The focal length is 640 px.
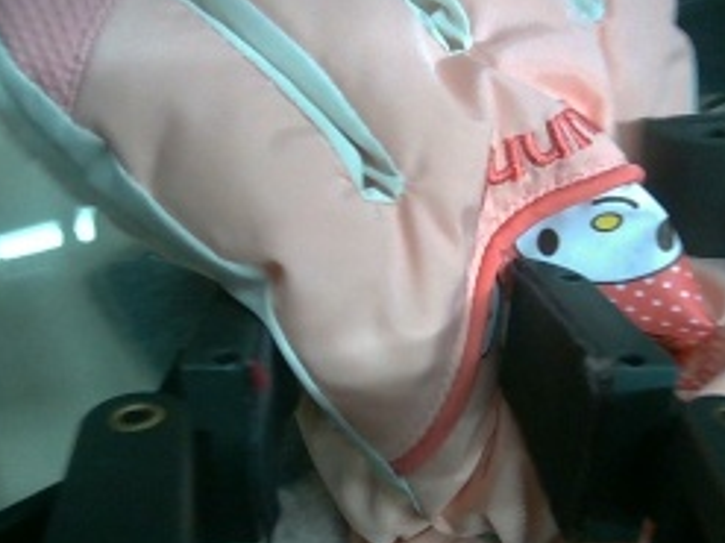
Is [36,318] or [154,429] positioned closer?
[154,429]

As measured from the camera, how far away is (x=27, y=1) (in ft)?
0.246

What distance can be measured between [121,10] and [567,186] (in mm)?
65

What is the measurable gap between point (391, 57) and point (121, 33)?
3.4 centimetres

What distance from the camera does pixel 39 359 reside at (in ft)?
0.493

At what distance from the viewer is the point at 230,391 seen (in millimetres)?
73

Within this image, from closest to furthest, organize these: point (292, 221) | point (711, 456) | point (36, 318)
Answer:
point (711, 456)
point (292, 221)
point (36, 318)

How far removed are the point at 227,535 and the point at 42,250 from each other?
112 millimetres

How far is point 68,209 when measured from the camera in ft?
0.540

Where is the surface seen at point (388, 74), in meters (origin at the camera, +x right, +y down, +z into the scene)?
(0.003, -0.026, 0.086)

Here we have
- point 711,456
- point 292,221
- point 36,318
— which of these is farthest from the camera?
point 36,318

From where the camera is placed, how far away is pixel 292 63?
84 mm

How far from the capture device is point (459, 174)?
8.8cm

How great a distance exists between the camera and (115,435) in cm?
6.4

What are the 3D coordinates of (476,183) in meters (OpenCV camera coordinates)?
(0.016, -0.012, 0.089)

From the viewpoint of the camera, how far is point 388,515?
0.383 feet

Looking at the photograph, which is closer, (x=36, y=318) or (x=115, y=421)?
(x=115, y=421)

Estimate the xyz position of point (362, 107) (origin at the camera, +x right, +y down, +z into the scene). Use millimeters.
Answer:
(0, -22, 86)

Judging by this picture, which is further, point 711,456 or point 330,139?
point 330,139

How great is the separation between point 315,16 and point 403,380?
0.050 meters

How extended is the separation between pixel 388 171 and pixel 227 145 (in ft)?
0.072

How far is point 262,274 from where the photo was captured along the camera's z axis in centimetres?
8.3

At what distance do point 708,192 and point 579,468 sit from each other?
0.143 feet
